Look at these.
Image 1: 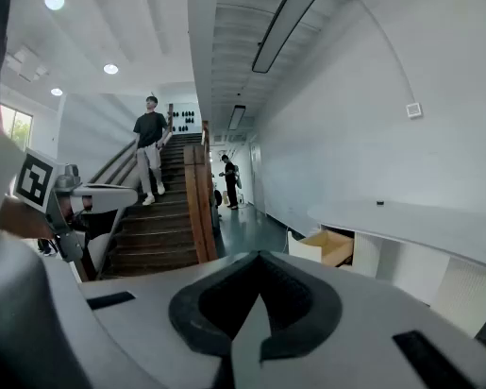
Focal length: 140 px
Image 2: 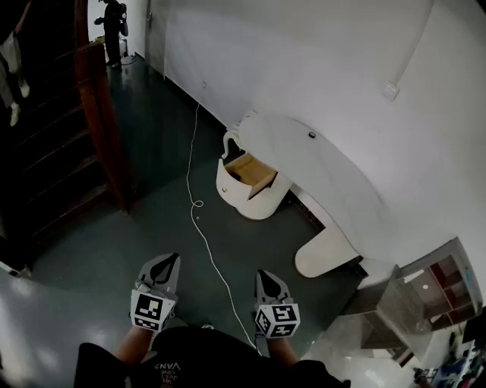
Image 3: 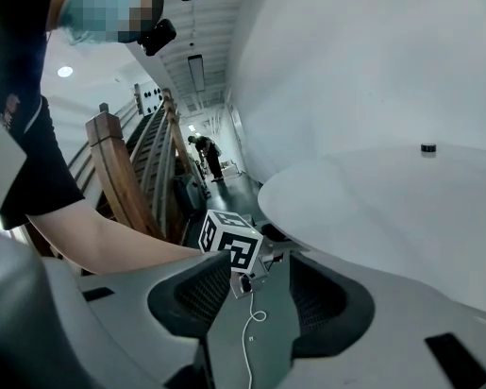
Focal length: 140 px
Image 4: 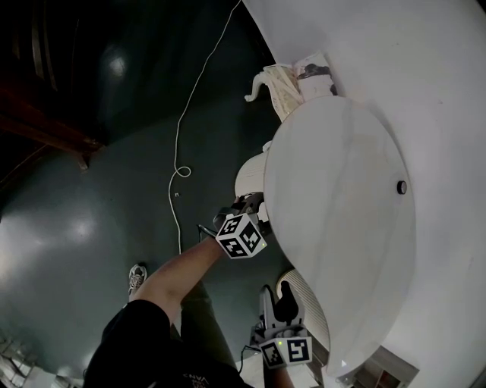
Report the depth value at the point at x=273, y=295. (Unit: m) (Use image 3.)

Approx. 0.82 m.

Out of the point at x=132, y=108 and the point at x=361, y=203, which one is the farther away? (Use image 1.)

The point at x=132, y=108.

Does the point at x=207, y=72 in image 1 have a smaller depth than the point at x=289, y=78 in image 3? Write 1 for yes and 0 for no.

0

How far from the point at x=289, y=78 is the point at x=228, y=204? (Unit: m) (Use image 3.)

Approx. 2.05 m.

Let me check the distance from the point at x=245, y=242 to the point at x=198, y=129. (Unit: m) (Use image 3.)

Approx. 5.19 m.

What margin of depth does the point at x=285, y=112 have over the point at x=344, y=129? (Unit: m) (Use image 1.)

Approx. 0.98 m.

